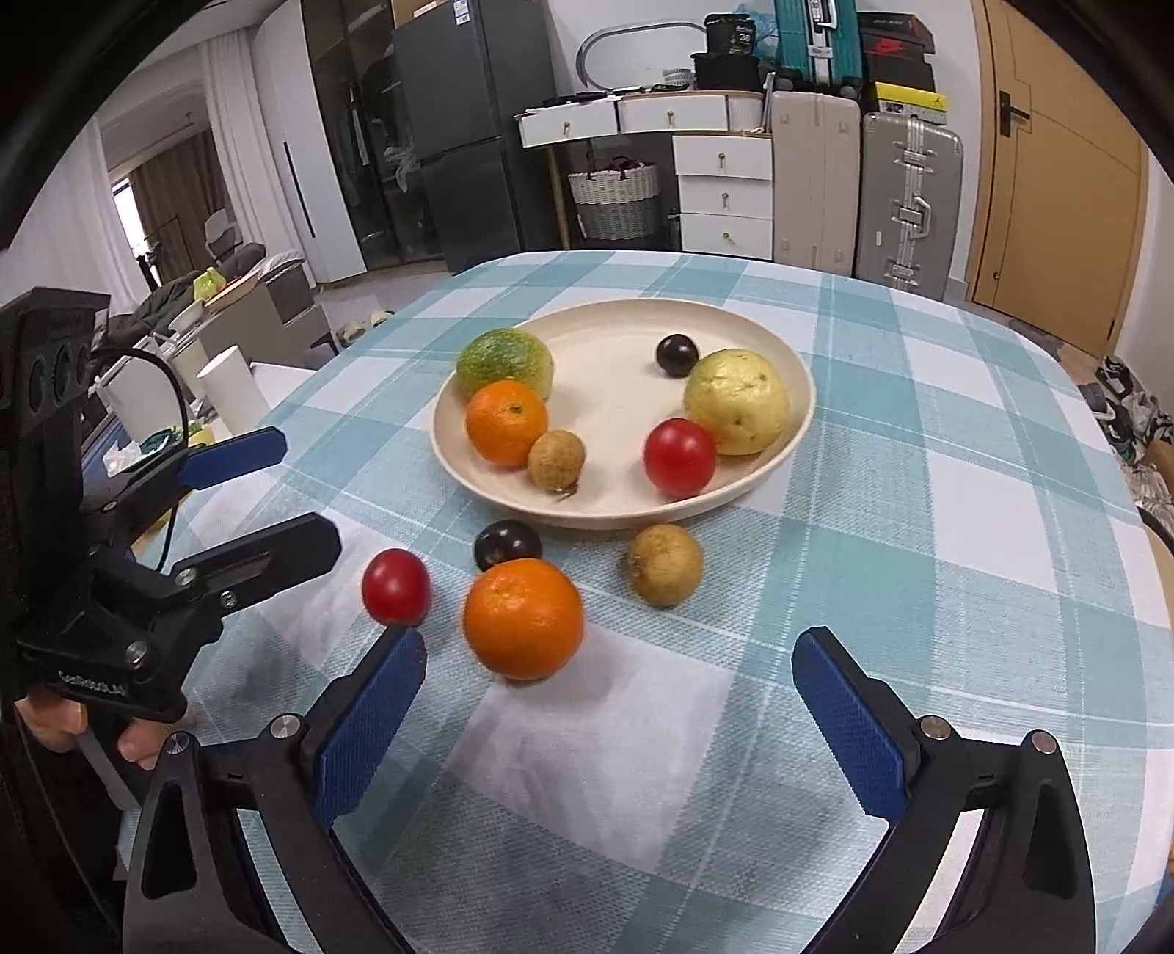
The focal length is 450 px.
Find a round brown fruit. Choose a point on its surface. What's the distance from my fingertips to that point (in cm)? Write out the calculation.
Where the fingertips would meet: pixel (612, 631), depth ≈ 12.9 cm
Round brown fruit: pixel (666, 561), depth ≈ 14.9 cm
Forward = object depth - fingertip depth = 14.9 - 12.9 = 2.0 cm
Right of the fingertips ≈ 1.8 cm
Down from the fingertips ≈ -1.8 cm
Distance = sqrt(forward^2 + right^2 + down^2) = sqrt(2.0^2 + 1.8^2 + (-1.8)^2) = 3.2 cm
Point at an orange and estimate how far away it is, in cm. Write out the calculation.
Pixel: (523, 610)
Opposite edges: (486, 572), (561, 666)
Size in the image = sqrt((561 - 486)^2 + (666 - 572)^2) = 120 px
Real size ≈ 4.0 cm
Distance from the camera = focal length * real size / size in the image = 450 * 4.0 / 120 = 15.0 cm
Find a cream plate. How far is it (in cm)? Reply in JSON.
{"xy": [609, 395], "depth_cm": 25.6}
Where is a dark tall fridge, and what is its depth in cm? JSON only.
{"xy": [486, 173], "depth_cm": 150.3}
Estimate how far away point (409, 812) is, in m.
0.118
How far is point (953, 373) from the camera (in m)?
0.247
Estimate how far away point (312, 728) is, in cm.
6.1
